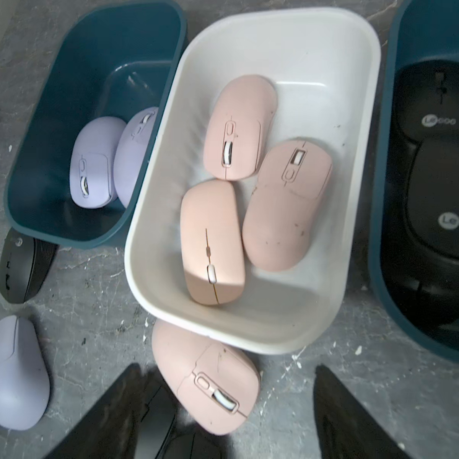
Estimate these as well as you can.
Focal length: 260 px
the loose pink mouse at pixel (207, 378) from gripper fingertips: 0.117 meters
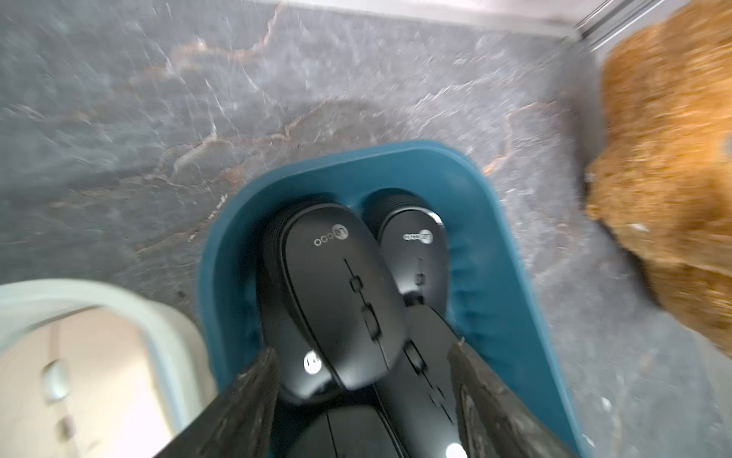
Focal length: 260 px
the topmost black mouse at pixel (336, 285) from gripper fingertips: 0.040 meters
